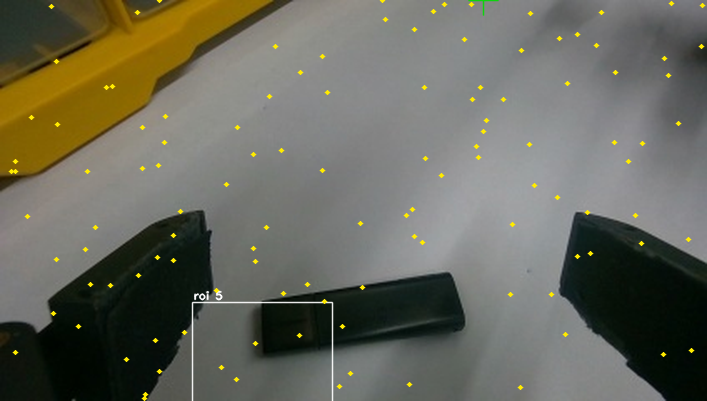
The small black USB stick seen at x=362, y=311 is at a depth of 4 inches.
